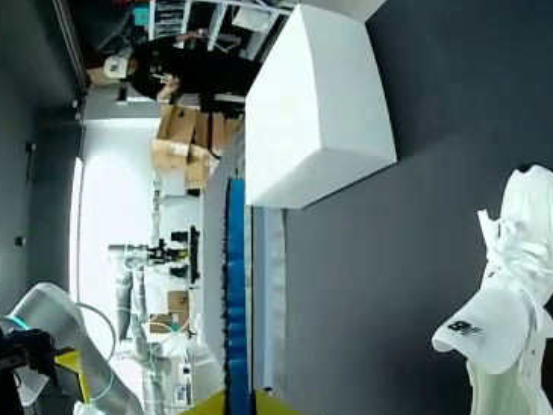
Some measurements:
I'd like the distance from the camera to the spot at <443, 414>. 0.316 m
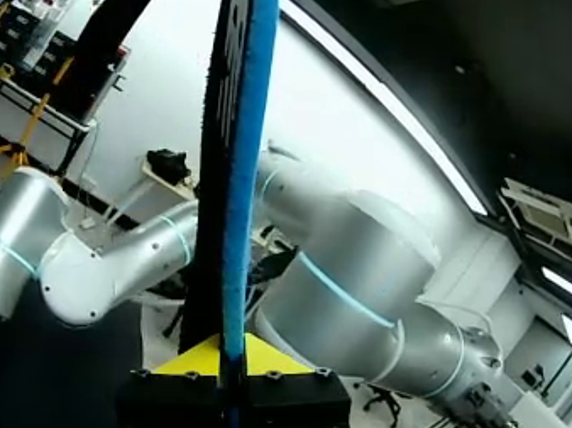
I'd like the distance from the camera to the insole near <244, 122>. 0.074 m
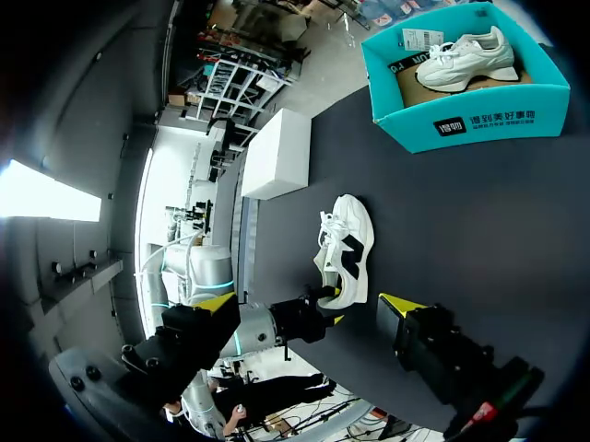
I'd like the distance from the camera to the black emblem near <352, 247>. 0.450 m
